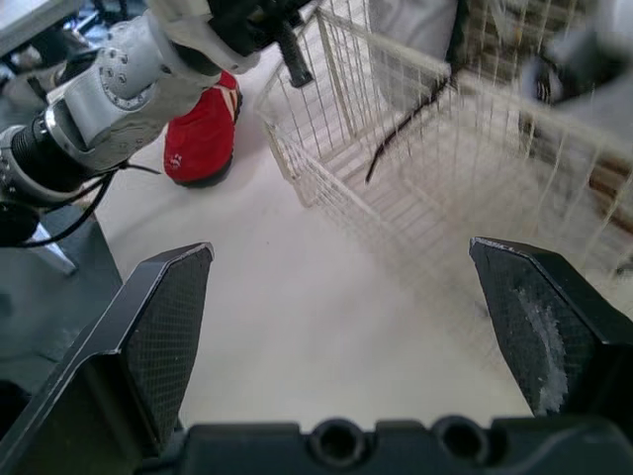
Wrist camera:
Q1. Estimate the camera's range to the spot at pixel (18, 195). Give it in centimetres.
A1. 28.6

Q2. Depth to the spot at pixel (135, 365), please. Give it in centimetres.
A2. 6.2

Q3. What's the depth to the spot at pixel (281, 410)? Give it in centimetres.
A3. 26.3

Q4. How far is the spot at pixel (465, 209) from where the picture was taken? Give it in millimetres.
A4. 324

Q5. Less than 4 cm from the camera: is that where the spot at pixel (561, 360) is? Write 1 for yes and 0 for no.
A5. 0

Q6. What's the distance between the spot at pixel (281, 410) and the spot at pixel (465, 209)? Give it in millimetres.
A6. 215

